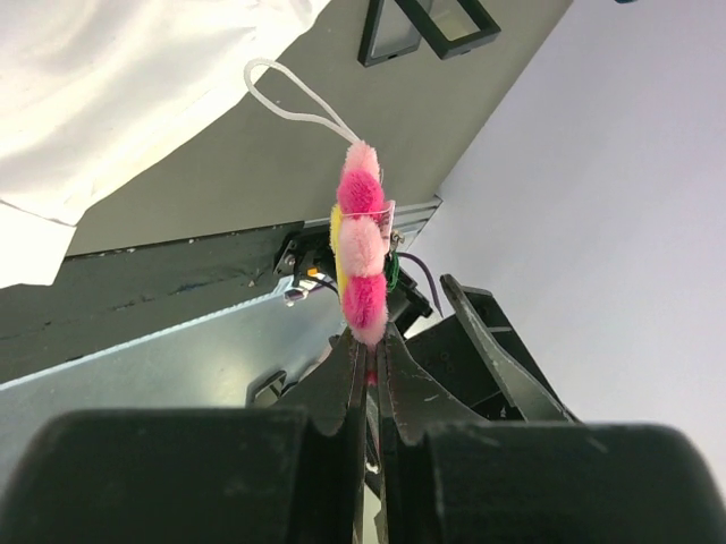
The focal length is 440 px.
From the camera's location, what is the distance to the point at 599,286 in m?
0.694

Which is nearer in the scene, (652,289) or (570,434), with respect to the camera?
(570,434)

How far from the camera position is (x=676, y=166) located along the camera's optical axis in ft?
2.000

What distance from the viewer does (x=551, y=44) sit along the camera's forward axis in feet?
2.140

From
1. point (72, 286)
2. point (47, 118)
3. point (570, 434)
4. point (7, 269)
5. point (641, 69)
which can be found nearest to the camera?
point (570, 434)

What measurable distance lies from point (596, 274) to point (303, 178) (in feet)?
1.646

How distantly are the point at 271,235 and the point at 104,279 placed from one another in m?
0.173

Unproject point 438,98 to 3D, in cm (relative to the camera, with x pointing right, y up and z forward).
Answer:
(8.3, 20.8, 52.4)

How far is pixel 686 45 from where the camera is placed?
0.577 m

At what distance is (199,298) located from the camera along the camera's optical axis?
1.483 feet

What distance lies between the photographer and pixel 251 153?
0.359 m

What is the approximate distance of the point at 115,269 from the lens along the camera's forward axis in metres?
0.336

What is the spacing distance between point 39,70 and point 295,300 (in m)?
0.476

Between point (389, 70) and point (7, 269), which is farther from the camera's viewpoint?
point (389, 70)

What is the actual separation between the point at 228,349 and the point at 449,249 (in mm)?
429

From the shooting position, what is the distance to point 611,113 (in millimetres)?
636

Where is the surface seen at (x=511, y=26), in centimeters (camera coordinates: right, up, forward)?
(17.0, 29.5, 52.6)
